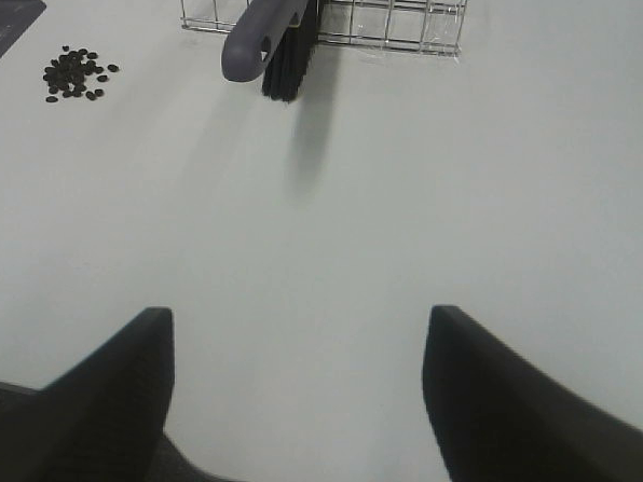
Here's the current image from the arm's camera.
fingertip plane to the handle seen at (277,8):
311 mm
